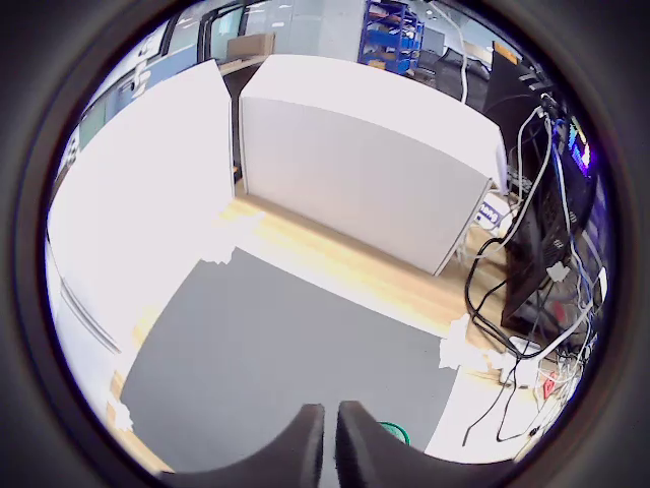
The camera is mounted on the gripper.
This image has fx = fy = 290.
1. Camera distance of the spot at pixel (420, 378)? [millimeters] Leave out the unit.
301
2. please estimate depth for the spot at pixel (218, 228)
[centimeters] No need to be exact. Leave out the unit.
42
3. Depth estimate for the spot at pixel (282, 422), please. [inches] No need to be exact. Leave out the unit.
10
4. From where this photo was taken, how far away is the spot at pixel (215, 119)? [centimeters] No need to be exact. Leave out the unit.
32
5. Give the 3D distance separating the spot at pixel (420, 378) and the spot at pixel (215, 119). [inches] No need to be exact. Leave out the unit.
17
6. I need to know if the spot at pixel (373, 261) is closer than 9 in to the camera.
no
